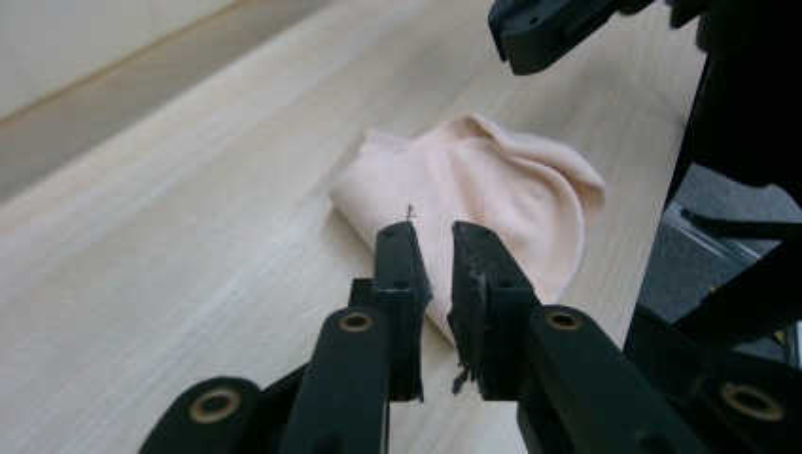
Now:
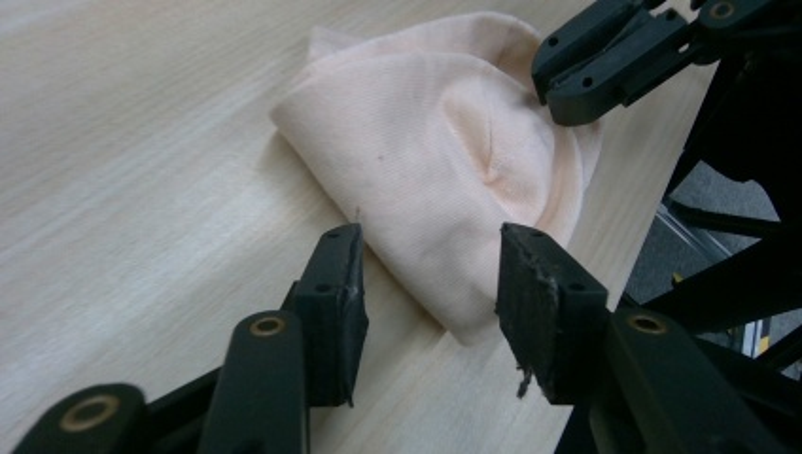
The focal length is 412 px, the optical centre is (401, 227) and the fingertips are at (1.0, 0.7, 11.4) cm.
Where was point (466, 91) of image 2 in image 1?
[469, 169]
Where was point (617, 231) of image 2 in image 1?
[625, 255]
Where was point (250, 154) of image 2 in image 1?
[315, 224]
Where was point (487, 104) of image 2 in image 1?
[485, 178]
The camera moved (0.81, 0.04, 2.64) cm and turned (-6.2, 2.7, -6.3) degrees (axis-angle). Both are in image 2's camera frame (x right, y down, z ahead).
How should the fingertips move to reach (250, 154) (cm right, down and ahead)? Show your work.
In image 1: (315, 224)
Lens distortion: small
With the camera's turn undone = (315, 224) rotated by (6.2, -2.7, 6.3) degrees = (297, 168)
Parallax in x = 297 − 250 = 47 px
Pixels from centre = 297 − 401 = -104 px
Depth = (focal length × move right − pixels from centre × move ahead) / parallax = (412 × 0.81 − (-104) × 2.64) / 47 = (333.72 − (-274.56)) / 47 = 608.28 / 47 = 12.9 cm
Right of the camera = (x − centre x) × depth / focal length = (250 − 401) × 12.9 / 412 = -4.7 cm
Down from the camera = (y − centre y) × depth / focal length = (154 − 227) × 12.9 / 412 = -2.3 cm
Offset = (right, down, depth) − fingertips = (-4.7, -2.3, 12.9) − (1.0, 0.7, 11.4) = (-5.7, -3.0, 1.5) cm
Is that point where the fingertips would close? no
